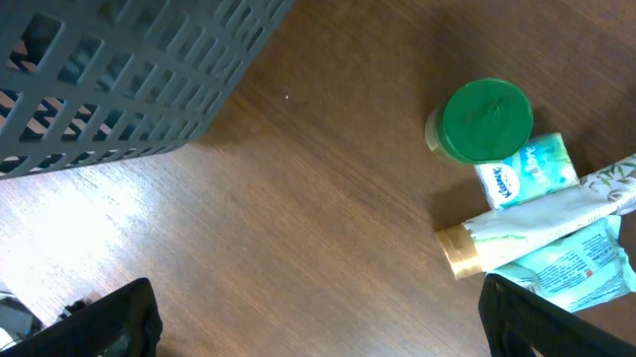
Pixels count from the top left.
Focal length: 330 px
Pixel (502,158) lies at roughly 25.1 cm from the camera.
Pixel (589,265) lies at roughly 28.0 cm from the camera.
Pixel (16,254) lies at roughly 42.2 cm from the camera.
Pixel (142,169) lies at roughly 39.0 cm from the camera.
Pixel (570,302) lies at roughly 27.9 cm from the camera.
